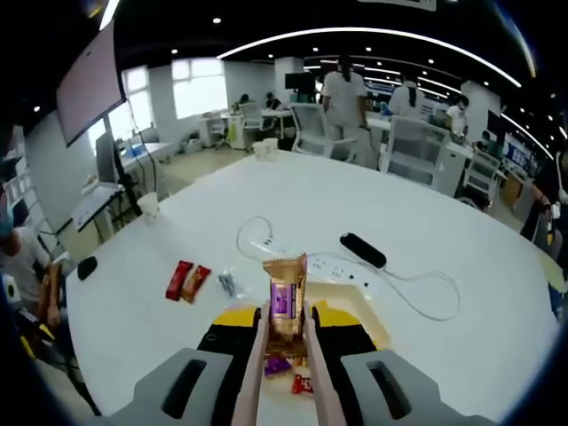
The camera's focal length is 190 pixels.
the depth at pixel 258,278?

13.8 inches

the depth at pixel 163,232?

18.3 inches

the depth at pixel 342,106?

62.1 inches

the depth at pixel 363,302?

10.6 inches

